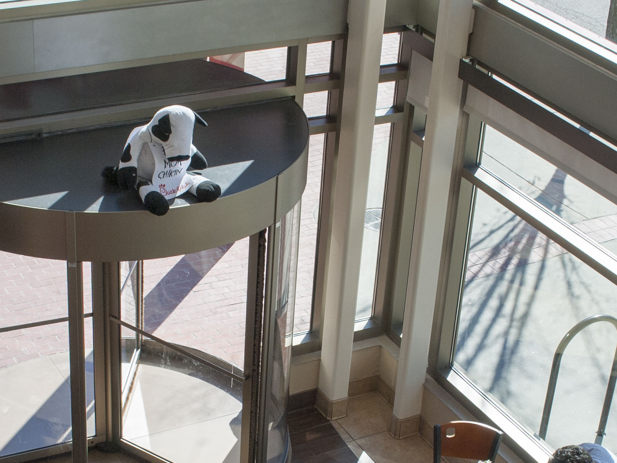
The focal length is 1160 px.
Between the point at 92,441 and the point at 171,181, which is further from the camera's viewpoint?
the point at 92,441

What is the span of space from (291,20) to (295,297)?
194 cm

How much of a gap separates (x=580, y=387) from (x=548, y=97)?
195 centimetres

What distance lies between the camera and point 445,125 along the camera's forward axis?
800 cm

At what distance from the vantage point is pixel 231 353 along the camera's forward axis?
25.8ft

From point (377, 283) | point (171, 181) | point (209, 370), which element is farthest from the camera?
point (377, 283)

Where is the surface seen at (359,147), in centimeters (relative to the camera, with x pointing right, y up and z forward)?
(37, 60, 829)

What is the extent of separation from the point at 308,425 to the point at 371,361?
0.78 metres

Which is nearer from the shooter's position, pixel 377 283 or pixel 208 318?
pixel 208 318

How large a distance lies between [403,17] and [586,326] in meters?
2.59

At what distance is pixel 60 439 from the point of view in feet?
26.4

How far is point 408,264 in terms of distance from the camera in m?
9.16

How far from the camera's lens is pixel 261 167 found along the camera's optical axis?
713cm

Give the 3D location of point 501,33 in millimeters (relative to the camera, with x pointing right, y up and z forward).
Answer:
(1257, 1287, 7556)

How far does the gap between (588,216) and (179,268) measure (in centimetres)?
265

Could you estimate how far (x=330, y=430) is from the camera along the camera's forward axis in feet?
29.3

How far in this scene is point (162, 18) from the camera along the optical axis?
24.4ft

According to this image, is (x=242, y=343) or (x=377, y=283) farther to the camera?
(x=377, y=283)

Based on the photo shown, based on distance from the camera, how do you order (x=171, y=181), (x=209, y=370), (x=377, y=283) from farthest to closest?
(x=377, y=283), (x=209, y=370), (x=171, y=181)

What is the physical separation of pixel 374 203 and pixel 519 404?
1960 mm

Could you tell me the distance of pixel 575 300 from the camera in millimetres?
7533

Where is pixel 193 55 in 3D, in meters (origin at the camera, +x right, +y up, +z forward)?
(-0.74, 1.14, 7.64)

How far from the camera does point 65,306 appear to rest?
7709mm
